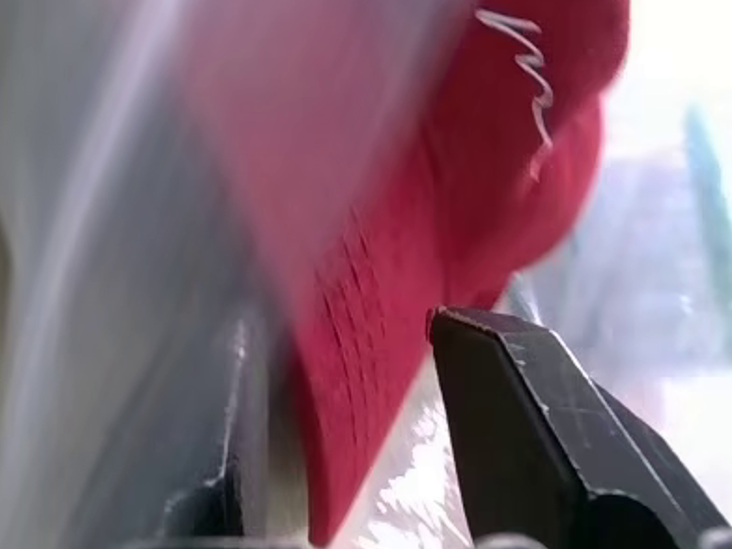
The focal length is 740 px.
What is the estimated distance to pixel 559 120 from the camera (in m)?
0.171

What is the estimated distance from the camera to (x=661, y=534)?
6.4 centimetres

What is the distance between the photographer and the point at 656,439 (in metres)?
0.073

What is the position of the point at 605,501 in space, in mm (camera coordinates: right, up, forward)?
(21, -20, 65)

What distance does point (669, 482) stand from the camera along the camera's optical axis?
0.068m

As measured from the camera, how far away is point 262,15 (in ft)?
0.475

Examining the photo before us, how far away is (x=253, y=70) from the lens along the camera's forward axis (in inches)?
5.57

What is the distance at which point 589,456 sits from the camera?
0.068 meters

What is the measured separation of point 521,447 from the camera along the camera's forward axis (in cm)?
7.5

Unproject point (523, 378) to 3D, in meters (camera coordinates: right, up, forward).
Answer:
(0.016, -0.011, 0.077)

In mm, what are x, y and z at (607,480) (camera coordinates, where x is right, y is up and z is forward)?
(21, -18, 66)

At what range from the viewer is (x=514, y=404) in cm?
7.7
